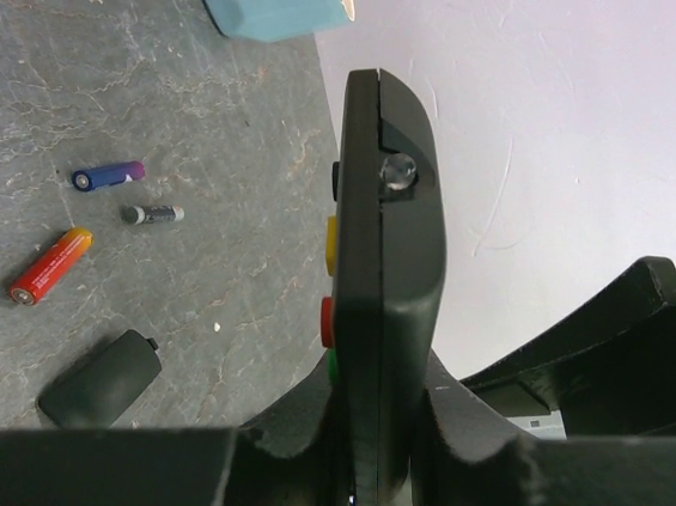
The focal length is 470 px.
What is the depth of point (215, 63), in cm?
38.1
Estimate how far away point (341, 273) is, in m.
0.060
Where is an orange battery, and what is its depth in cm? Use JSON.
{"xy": [30, 287], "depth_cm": 18.0}
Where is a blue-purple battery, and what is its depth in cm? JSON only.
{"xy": [86, 180], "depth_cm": 21.8}
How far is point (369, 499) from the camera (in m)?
0.095
